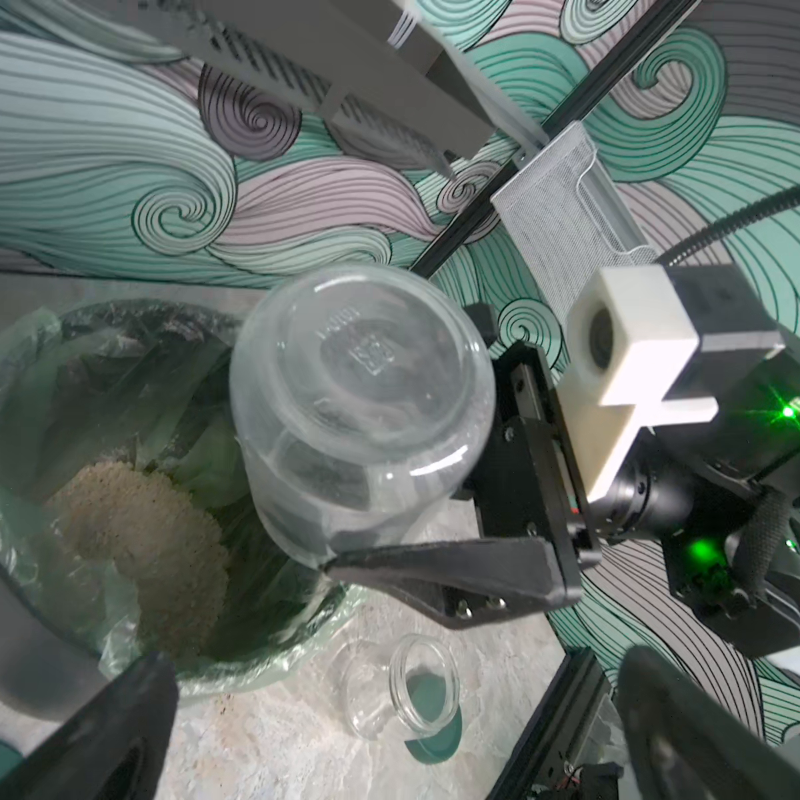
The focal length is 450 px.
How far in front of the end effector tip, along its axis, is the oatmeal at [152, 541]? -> 225 mm
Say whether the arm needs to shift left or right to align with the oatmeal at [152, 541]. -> left
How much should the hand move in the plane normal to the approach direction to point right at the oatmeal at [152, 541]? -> 204 mm left; 174 mm down
